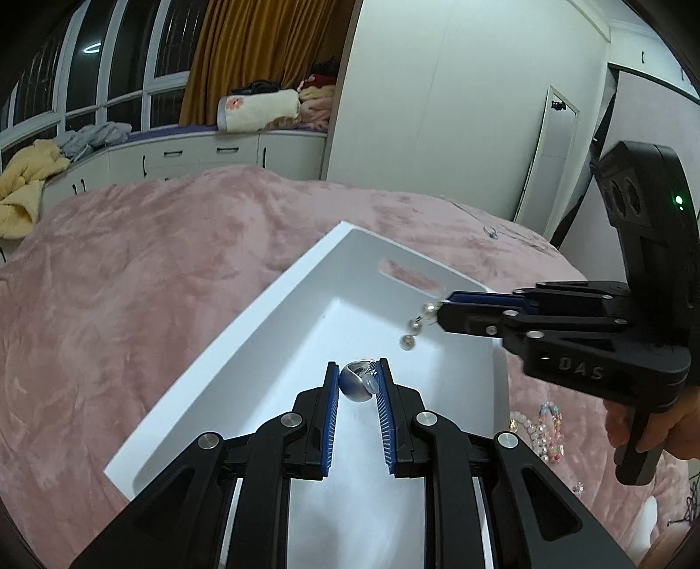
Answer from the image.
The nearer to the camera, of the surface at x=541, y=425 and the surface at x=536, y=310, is the surface at x=536, y=310.
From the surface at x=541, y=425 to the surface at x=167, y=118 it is 2.60 meters.
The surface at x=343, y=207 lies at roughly 0.55 meters from the camera.
